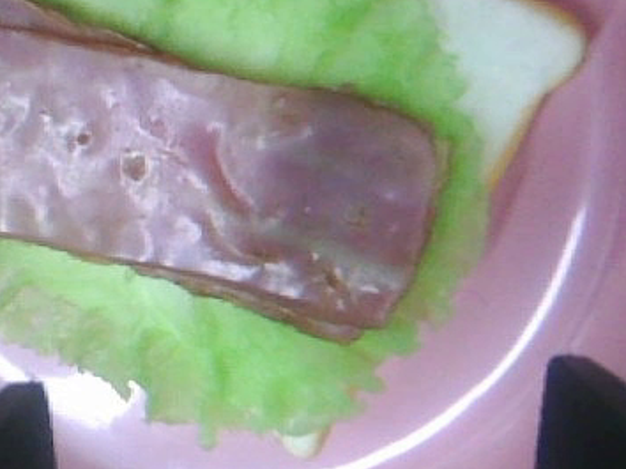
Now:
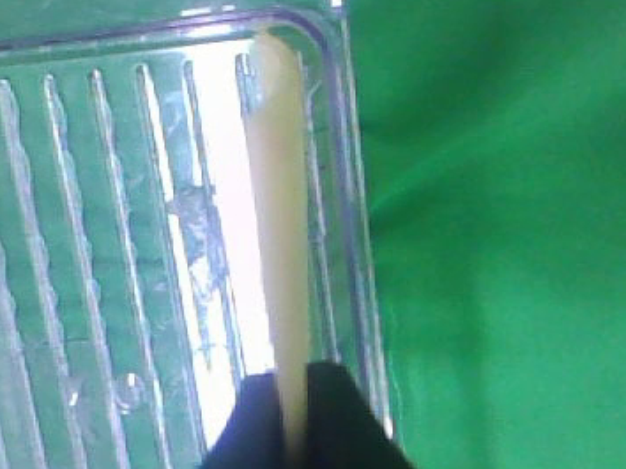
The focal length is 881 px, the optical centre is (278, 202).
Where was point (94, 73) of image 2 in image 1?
out of view
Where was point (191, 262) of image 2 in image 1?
out of view
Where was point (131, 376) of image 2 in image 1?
out of view
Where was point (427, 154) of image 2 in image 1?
out of view
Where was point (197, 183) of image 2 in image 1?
out of view
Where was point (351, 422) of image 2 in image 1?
on the gripper
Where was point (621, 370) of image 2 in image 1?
out of view
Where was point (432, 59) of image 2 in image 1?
out of view
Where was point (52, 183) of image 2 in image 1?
out of view
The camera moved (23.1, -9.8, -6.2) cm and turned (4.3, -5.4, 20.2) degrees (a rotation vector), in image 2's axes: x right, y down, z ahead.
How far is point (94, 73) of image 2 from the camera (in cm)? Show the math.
Same point in image 1: out of view, so can't triangulate
Estimated depth ~ 20.0 cm
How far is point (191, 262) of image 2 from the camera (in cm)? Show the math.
Same point in image 1: out of view, so can't triangulate
Estimated depth ~ 20.7 cm
